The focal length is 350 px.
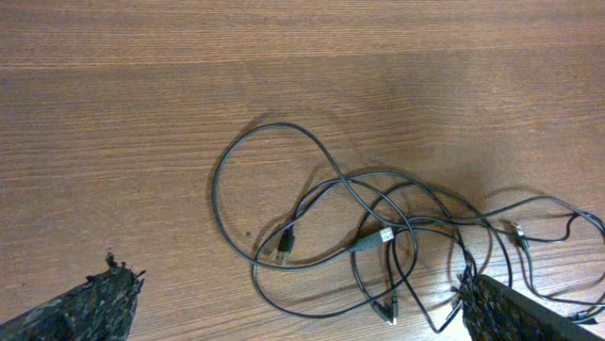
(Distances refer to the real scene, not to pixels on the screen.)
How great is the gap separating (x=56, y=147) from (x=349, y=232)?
28.6 centimetres

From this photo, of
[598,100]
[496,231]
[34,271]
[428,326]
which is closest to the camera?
[34,271]

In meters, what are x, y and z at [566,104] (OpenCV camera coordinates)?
(0.330, -0.082, 0.423)

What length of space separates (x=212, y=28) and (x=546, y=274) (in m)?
0.465

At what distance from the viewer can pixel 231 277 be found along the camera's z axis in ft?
1.088

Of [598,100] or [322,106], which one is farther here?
[598,100]

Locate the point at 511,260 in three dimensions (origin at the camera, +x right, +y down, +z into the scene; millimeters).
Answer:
(242, 104, 393)

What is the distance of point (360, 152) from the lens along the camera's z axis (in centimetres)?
36.5

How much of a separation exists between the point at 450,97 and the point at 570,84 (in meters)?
0.175

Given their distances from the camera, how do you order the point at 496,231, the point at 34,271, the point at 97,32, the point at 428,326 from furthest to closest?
the point at 496,231
the point at 428,326
the point at 97,32
the point at 34,271

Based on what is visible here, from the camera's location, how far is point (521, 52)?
41.5 cm

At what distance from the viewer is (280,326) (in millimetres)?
338

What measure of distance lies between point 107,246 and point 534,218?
0.460m

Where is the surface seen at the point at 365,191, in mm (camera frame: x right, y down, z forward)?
(67, 22, 364)

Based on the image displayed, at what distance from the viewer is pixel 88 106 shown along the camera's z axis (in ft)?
1.040

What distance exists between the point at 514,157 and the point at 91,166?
0.452 m

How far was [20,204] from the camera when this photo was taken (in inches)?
11.86

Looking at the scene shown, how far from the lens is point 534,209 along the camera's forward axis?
40.4 cm

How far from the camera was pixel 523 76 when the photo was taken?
413 millimetres

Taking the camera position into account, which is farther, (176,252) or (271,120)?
(271,120)

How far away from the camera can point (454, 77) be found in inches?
15.51

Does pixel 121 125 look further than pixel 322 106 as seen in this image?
No

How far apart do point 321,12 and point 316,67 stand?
62 mm
